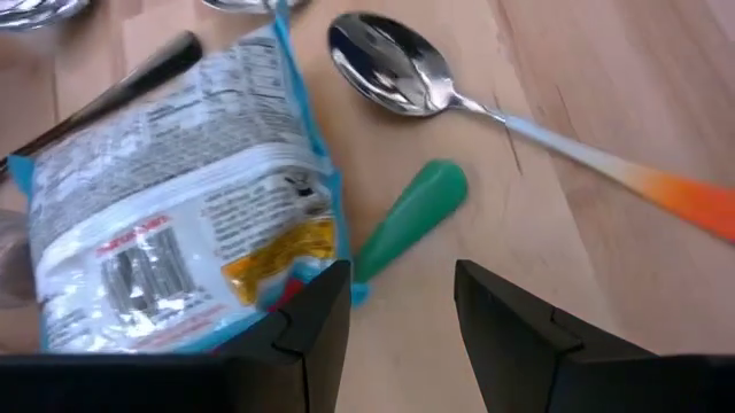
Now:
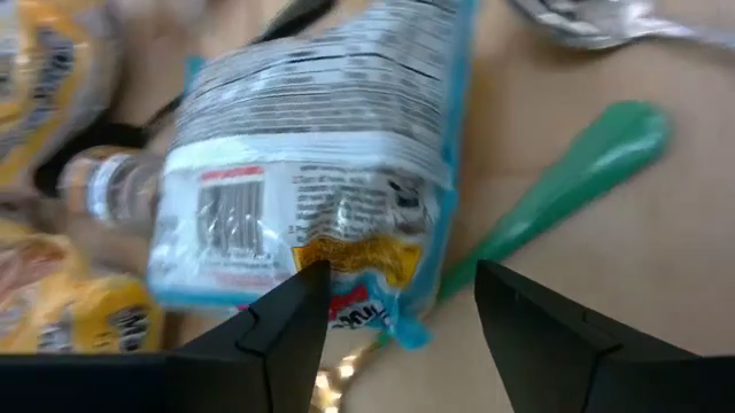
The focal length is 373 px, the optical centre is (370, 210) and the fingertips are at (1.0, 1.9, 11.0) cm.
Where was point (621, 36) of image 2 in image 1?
[431, 107]
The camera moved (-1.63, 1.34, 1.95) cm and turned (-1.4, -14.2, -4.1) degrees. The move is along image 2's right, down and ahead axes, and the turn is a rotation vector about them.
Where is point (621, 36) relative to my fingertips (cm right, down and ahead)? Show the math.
In image 1: (431, 107)
Lens distortion: small
Corrected for the turn = (431, 107) rotated by (1.4, 14.2, 4.1) degrees = (541, 97)
Disparity in x = 541 - 621 = -80 px
Pixels from centre = 541 - 370 = 171 px
Depth = (focal length * move right - pixels from centre * move ahead) / disparity = (373 * (-1.63) - 171 * 1.95) / (-80) = (-607.99 - 333.45) / (-80) = -941.44 / (-80) = 11.8 cm
Right of the camera ≈ 8.1 cm
Down from the camera ≈ -5.6 cm
From the fingertips = (right, down, depth) - fingertips = (8.1, -5.6, 11.8) - (1.0, 1.9, 11.0) = (7.1, -7.5, 0.8) cm
Would the fingertips close on that exact spot? no
